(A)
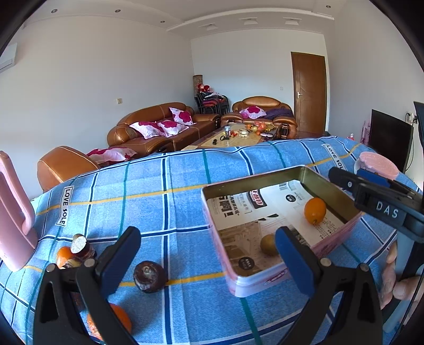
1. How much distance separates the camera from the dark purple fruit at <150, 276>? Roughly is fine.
140 mm
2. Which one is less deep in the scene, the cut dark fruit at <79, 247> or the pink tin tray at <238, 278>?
the pink tin tray
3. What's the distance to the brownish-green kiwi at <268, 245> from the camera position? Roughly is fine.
163 mm
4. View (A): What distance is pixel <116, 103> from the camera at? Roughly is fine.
2046 mm
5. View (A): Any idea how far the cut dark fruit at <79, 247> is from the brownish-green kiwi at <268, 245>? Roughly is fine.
246 mm
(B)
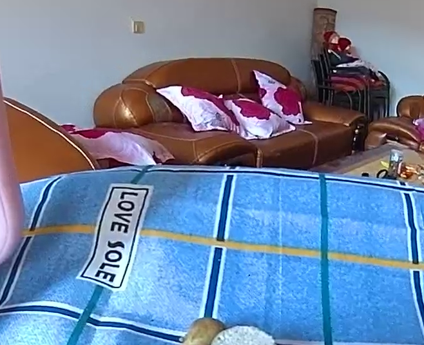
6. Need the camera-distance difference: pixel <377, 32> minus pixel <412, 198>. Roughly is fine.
3534 mm
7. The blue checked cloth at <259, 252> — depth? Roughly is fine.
278 mm
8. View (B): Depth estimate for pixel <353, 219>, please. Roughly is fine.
297 mm
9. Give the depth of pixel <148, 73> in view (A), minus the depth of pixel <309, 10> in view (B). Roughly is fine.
-1618 mm
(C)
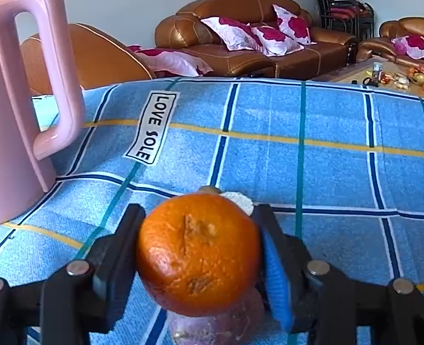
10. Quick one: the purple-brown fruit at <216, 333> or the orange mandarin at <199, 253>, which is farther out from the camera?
the purple-brown fruit
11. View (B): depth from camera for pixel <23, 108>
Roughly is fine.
1051 mm
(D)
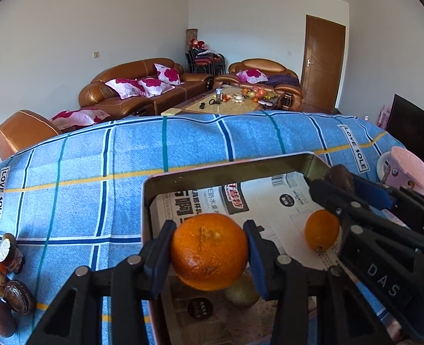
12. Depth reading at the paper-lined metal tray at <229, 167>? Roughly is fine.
184 mm
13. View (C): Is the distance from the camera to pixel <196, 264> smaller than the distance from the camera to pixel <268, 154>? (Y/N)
Y
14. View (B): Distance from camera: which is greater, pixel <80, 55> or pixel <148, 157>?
pixel <80, 55>
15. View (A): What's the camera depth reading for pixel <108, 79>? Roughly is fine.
1789 mm
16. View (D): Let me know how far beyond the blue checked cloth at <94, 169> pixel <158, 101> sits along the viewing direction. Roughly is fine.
1687 mm
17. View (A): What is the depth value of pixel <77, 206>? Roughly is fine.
242 mm
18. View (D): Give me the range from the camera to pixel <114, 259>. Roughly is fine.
136 mm
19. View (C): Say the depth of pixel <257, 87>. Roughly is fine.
319 mm
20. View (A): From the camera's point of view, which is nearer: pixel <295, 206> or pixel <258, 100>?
pixel <295, 206>
